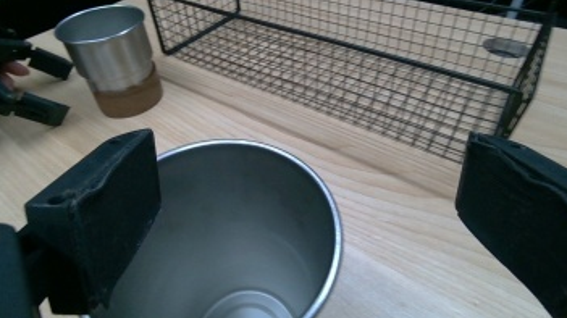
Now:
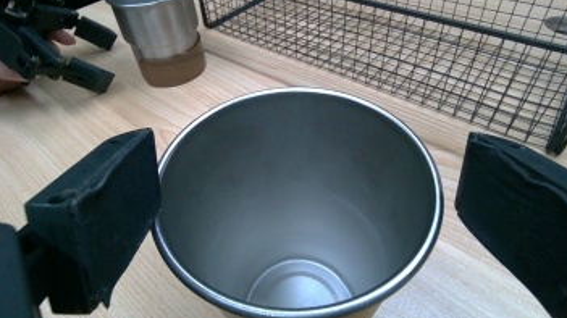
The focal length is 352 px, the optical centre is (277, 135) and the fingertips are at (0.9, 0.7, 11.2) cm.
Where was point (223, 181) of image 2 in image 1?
[162, 227]
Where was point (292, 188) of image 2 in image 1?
[230, 229]
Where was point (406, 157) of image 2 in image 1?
[322, 204]
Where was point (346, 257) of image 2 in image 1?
[285, 285]
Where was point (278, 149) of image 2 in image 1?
[214, 194]
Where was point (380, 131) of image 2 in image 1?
[300, 180]
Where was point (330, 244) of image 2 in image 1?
[269, 275]
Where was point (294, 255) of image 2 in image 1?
[239, 288]
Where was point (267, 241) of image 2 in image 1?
[210, 278]
